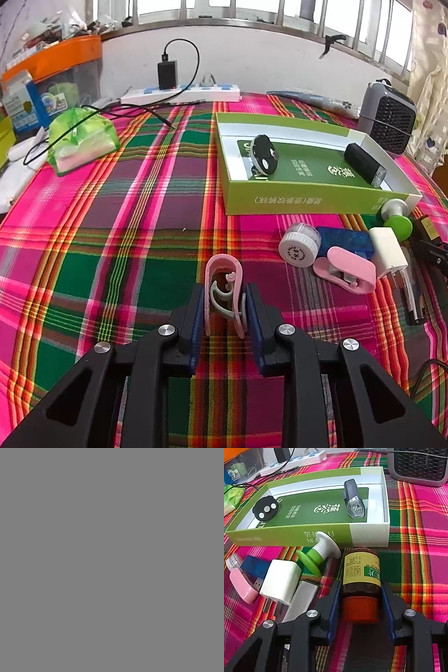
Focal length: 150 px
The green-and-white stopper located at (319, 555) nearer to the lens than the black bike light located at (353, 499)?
Yes
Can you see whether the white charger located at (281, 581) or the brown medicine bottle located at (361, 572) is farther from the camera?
The white charger
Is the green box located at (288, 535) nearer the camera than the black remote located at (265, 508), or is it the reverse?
The green box
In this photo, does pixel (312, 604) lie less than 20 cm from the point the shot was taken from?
Yes
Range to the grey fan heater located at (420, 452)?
15.8 cm
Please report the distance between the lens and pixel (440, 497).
18.4 cm
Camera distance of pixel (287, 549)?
18.0 cm
